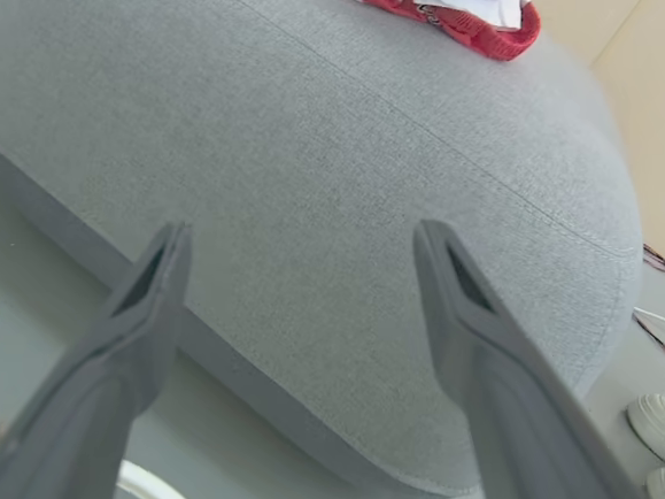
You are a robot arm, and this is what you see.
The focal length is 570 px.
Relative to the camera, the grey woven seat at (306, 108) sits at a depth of 355 mm.
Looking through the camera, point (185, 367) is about 509 mm away.
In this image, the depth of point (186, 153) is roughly 381 mm.
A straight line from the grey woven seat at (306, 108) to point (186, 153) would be 92 mm long.
